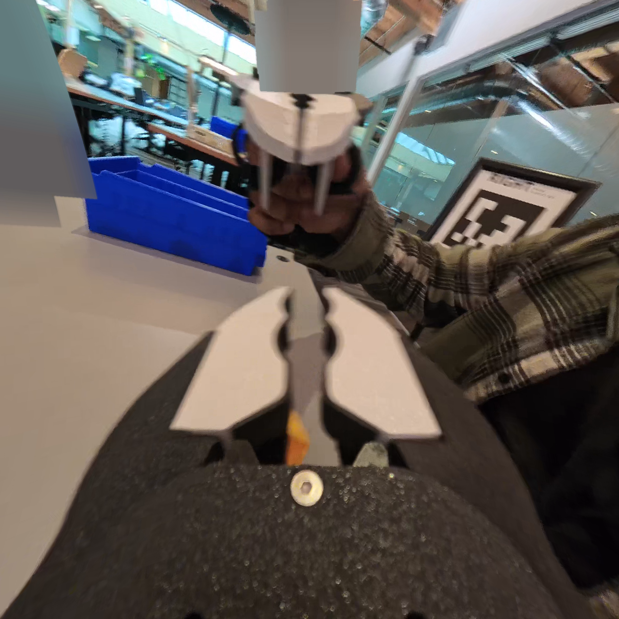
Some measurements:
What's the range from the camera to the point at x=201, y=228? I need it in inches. 17.0 inches
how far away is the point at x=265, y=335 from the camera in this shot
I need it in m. 0.093 metres
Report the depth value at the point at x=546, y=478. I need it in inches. 9.0 inches
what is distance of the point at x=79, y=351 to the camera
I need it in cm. 23.5 centimetres
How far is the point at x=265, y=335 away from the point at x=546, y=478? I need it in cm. 29.6 centimetres
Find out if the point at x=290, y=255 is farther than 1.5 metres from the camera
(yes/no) no
